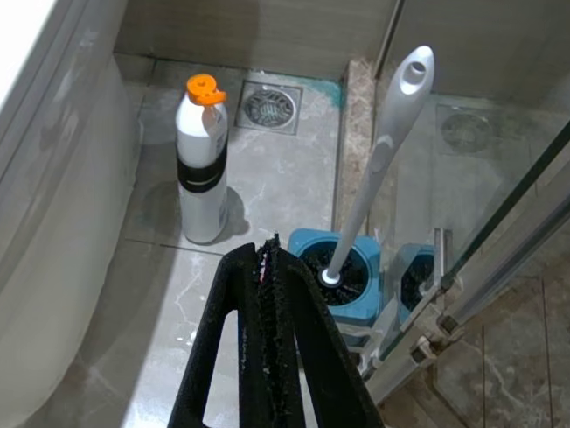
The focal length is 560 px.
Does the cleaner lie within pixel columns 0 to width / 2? yes
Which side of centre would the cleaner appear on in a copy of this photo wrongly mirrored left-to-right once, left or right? right
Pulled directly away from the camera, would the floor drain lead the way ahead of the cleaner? yes
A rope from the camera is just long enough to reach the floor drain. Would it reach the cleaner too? yes
